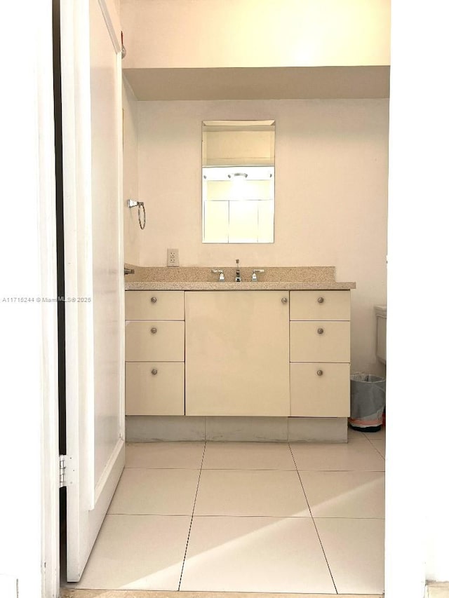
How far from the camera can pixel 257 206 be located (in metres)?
3.27

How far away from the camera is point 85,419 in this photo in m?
1.52

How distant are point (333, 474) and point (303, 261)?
57.9 inches

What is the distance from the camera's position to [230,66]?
2.78 meters

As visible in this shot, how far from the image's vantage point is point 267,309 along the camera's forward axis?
106 inches

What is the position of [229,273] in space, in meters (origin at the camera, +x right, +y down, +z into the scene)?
(0.03, -0.17, 3.28)

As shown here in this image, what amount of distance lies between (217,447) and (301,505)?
2.65 feet

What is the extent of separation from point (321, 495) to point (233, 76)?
7.60ft

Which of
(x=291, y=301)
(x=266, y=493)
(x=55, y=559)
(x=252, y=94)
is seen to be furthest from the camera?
(x=252, y=94)

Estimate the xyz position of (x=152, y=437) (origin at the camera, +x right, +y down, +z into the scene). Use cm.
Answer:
(-41, 78, 279)

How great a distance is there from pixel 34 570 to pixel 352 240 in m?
2.66

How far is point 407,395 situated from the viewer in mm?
1286

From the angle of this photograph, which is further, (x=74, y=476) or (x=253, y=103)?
(x=253, y=103)

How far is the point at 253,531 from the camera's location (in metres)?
1.74

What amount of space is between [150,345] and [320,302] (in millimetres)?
957

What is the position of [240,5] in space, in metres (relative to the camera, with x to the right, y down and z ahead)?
(0.09, -1.64, 2.77)

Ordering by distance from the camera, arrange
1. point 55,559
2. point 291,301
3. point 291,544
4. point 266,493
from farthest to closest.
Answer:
1. point 291,301
2. point 266,493
3. point 291,544
4. point 55,559

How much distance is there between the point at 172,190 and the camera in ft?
10.8

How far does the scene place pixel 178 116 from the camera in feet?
10.7

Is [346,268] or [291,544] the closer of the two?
[291,544]

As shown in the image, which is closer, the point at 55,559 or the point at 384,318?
the point at 55,559

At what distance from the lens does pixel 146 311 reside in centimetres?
270

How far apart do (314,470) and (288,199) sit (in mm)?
1757
